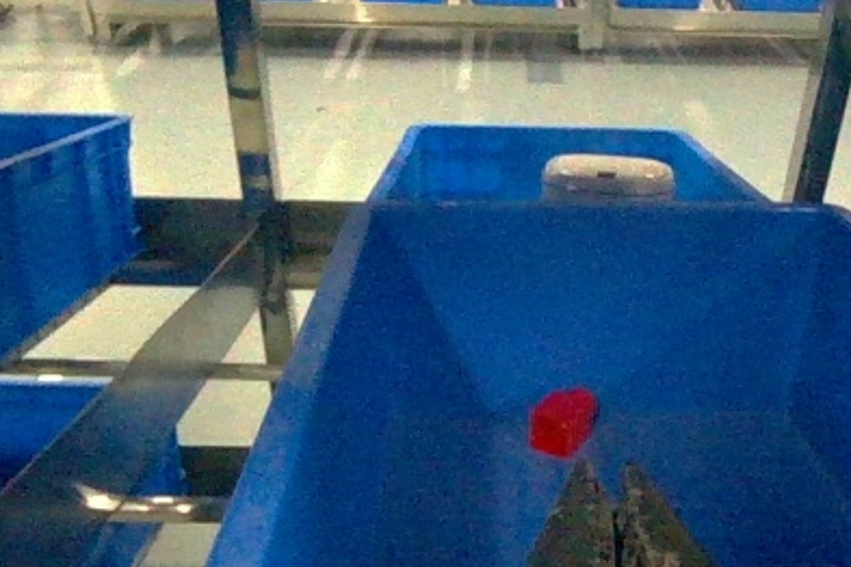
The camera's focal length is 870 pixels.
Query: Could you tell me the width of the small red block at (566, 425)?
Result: 4.4 centimeters
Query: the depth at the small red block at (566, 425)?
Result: 61.7 centimeters
